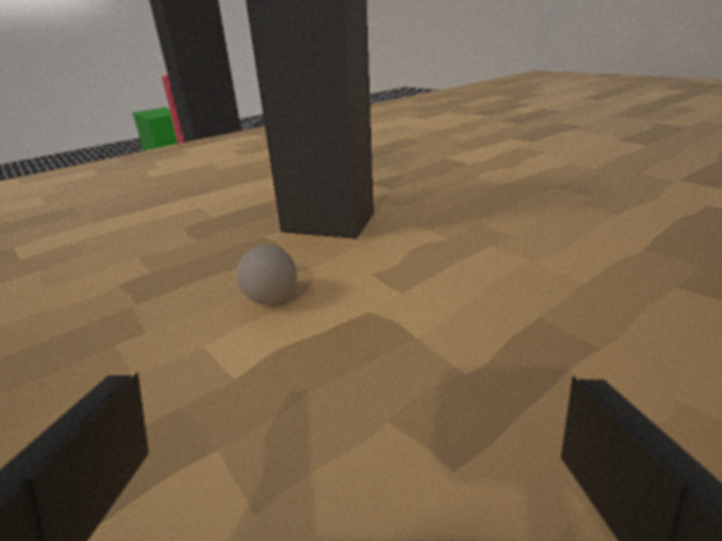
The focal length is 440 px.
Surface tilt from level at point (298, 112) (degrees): 90
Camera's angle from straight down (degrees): 60
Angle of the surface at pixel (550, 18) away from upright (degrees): 0
